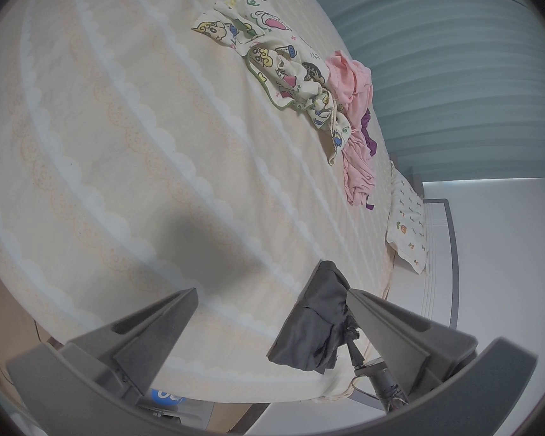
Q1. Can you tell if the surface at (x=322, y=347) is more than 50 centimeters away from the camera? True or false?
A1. False

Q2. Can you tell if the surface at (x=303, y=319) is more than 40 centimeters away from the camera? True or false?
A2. False

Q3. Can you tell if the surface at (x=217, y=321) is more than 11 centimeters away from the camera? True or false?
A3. True

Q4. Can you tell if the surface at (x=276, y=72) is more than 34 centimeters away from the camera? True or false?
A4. False

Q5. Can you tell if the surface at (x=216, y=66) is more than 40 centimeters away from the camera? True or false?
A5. False

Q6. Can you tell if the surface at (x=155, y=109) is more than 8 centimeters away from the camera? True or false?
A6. True

